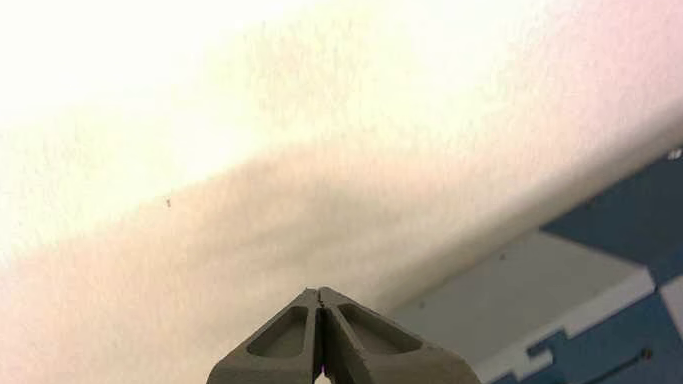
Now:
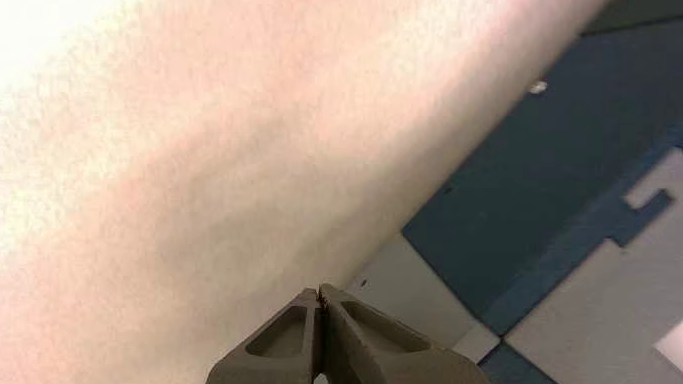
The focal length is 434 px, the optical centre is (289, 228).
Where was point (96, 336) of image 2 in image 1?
[237, 281]
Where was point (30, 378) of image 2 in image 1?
[171, 308]
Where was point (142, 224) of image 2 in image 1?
[303, 195]
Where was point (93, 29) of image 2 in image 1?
[311, 45]
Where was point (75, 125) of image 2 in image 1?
[276, 110]
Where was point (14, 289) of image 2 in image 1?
[185, 229]
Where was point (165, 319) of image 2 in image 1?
[297, 278]
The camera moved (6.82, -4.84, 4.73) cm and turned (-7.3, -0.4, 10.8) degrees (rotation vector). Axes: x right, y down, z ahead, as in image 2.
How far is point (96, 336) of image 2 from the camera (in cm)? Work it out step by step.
In image 1: (237, 281)
Lens distortion: small
Without the rotation = (237, 281) rotated by (7.3, 0.4, -10.8) degrees = (246, 234)
Disparity in x = 246 - 96 = 150 px
Pixels from centre = 246 - 289 = -43 px
Depth = (focal length × move right - pixels from centre × move ahead) / disparity = (434 × 6.82 - (-43) × 4.73) / 150 = (2959.88 - (-203.39)) / 150 = 3163.27 / 150 = 21.1 cm
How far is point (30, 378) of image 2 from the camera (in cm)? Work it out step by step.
In image 1: (171, 308)
Lens distortion: small
Without the rotation = (171, 308) rotated by (7.3, 0.4, -10.8) degrees = (188, 272)
Disparity in x = 188 - 30 = 158 px
Pixels from centre = 188 - 289 = -101 px
Depth = (focal length × move right - pixels from centre × move ahead) / disparity = (434 × 6.82 - (-101) × 4.73) / 158 = (2959.88 - (-477.73)) / 158 = 3437.61 / 158 = 21.8 cm
